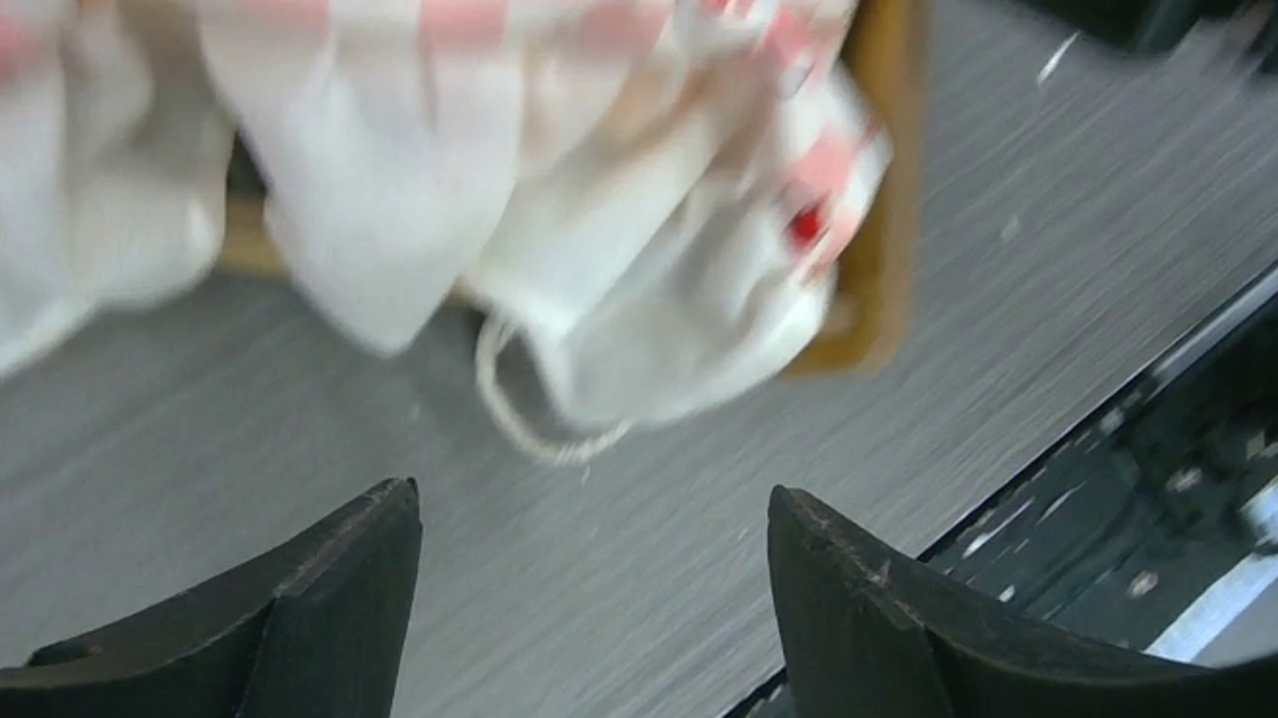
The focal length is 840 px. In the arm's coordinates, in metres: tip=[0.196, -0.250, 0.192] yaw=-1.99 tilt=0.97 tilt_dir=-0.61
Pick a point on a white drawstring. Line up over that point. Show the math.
White drawstring: pixel (551, 453)
Spot straight below the gripper: (474, 483)
Offset right in the picture ≈ 0.031 m
Offset up in the picture ≈ 0.013 m
Picture right, in the arm's axes = (cos(yaw), sin(yaw)) = (cos(-1.99), sin(-1.99)) = (-0.407, -0.913)
Picture up, in the arm's axes = (-sin(yaw), cos(yaw)) = (0.913, -0.407)
Move = offset right × picture right + offset up × picture up = 0.031 × (-0.407, -0.913) + 0.013 × (0.913, -0.407) = (-0.001, -0.034) m
Goal = tip + move = (0.196, -0.250) + (-0.001, -0.034) = (0.195, -0.284) m
Distance to move = √((-0.001)² + (-0.034)²) = 0.034 m
Lined up before moving (within 0.02 m)? 0.034 ≥ 0.02, so no
